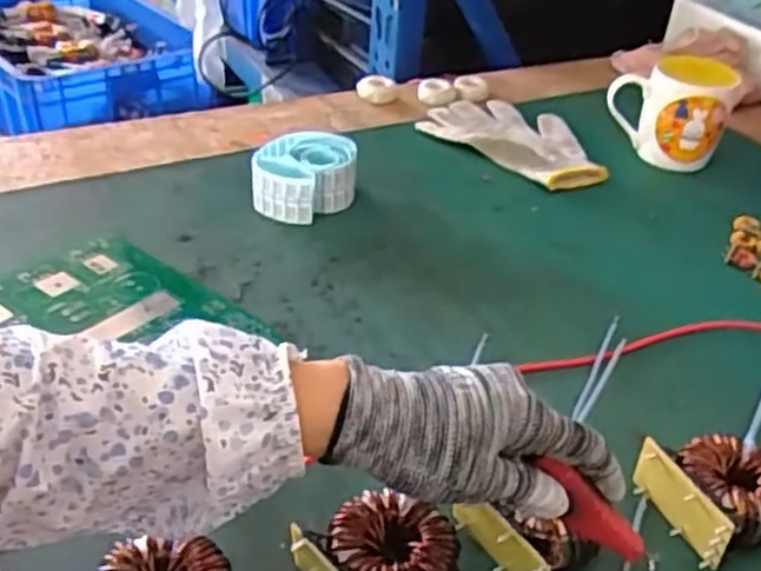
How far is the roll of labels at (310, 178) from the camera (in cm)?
78.2
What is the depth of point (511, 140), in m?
0.899
